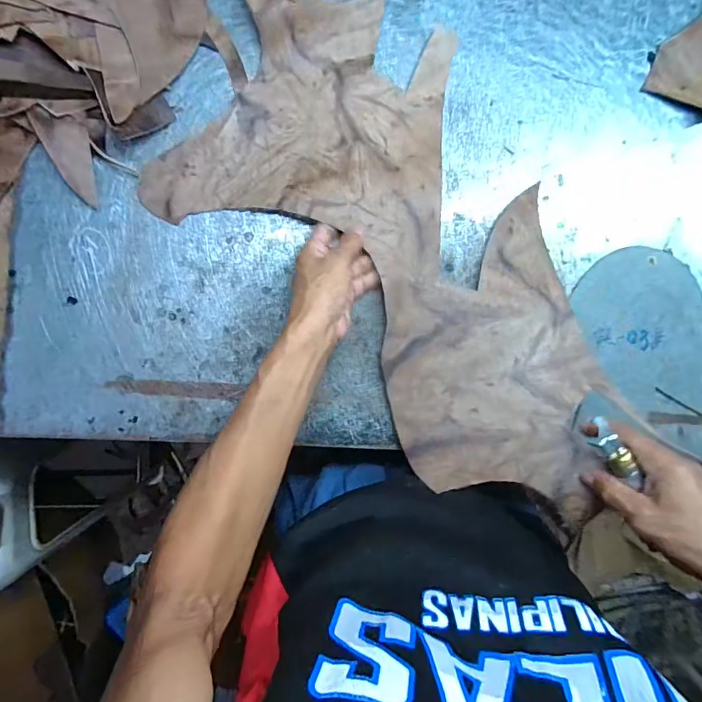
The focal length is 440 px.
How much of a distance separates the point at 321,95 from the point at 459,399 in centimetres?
34.4

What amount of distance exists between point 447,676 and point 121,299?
41.3 cm

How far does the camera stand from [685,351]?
0.498 meters

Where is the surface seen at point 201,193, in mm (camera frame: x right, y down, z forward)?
(-151, -159, 444)

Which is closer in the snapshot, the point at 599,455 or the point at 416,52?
the point at 599,455

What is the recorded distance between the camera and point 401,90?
456 millimetres

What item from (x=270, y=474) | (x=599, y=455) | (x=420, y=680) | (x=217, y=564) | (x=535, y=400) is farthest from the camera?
(x=535, y=400)

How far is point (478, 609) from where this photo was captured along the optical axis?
0.982 ft

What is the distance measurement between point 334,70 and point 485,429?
15.69 inches

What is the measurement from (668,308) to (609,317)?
71 mm

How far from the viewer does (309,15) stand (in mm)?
427

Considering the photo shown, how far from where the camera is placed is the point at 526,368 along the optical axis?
1.505ft

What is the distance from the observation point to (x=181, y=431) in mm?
455

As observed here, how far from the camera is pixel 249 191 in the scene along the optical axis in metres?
0.449

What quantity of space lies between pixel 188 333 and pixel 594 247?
449 millimetres

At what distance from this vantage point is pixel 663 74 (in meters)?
0.487

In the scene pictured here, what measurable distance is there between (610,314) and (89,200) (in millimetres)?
553

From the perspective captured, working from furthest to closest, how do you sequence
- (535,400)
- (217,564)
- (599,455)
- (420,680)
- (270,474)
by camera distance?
1. (535,400)
2. (599,455)
3. (270,474)
4. (217,564)
5. (420,680)

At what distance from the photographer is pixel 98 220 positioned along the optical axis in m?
0.436

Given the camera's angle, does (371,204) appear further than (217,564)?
Yes

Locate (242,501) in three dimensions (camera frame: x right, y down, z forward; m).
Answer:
(-0.083, 0.115, 0.346)

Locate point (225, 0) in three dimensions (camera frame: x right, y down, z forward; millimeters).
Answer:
(-124, -347, 430)
